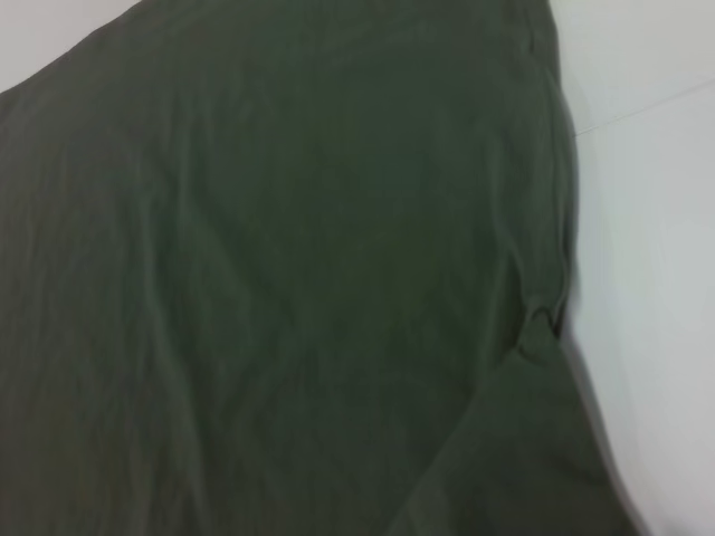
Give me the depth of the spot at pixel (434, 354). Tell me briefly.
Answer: The depth of the spot at pixel (434, 354) is 0.278 m.
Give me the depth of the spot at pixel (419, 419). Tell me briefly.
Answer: The depth of the spot at pixel (419, 419) is 0.269 m.
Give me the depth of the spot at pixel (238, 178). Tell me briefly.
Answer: The depth of the spot at pixel (238, 178) is 0.409 m.
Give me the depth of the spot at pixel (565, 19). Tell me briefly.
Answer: The depth of the spot at pixel (565, 19) is 0.333 m.
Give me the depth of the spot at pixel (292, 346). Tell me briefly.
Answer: The depth of the spot at pixel (292, 346) is 0.323 m.
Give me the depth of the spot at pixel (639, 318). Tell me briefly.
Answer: The depth of the spot at pixel (639, 318) is 0.246 m.
